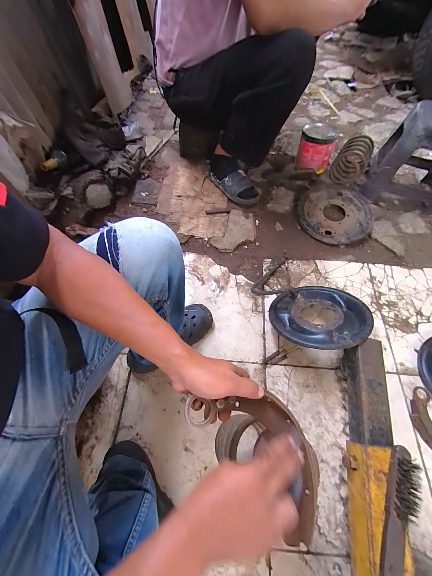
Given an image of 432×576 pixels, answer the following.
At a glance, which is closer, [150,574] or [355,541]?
[150,574]

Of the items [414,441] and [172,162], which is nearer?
[414,441]

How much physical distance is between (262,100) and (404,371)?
905 mm

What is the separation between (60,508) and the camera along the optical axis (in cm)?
26.4

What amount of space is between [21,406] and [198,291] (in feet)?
1.845

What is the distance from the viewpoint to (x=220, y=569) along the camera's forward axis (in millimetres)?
498

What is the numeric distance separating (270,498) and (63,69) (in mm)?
1363

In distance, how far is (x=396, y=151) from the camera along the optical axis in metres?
0.859

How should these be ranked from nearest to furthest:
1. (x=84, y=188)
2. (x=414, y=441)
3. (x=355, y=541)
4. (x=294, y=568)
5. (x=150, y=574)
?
(x=150, y=574) < (x=355, y=541) < (x=294, y=568) < (x=414, y=441) < (x=84, y=188)

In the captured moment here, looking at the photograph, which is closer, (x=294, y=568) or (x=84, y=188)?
(x=294, y=568)

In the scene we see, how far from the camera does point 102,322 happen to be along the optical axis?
0.282 metres

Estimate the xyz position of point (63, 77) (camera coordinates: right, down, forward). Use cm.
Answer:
(-57.3, -78.9, 84.4)

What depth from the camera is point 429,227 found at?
0.920m

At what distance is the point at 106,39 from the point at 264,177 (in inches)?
35.18

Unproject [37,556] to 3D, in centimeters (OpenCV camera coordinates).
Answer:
(-18.5, 28.0, 23.4)

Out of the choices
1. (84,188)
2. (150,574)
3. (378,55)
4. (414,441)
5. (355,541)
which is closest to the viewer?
(150,574)

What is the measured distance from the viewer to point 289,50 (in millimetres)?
532

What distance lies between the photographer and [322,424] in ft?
2.025

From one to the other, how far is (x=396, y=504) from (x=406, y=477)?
51 mm

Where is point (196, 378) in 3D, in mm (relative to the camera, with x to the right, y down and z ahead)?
(-25, 114, 282)

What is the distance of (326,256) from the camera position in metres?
0.873

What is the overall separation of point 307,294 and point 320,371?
0.806 ft

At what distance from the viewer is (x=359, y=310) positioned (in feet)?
2.103
